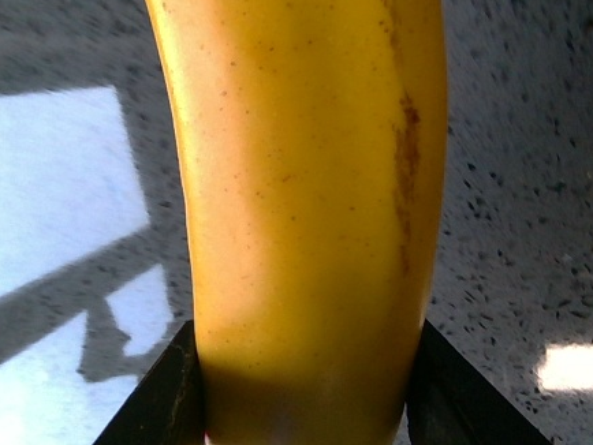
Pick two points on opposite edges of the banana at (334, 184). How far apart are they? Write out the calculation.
True span: about 3.6 cm
Opposite edges: (186, 211), (442, 165)
Apparent span = sqrt((442 - 186)^2 + (211 - 165)^2) = 260 px
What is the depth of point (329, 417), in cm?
8.1
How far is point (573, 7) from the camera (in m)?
0.119
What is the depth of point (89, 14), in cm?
15.8
